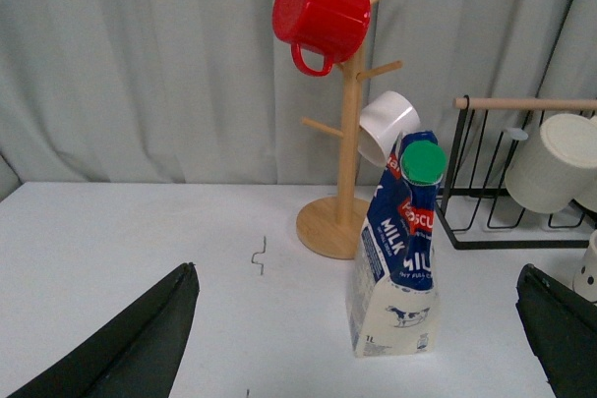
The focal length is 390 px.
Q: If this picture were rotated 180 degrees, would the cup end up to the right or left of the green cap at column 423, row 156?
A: Right
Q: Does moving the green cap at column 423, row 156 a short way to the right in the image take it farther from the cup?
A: Yes
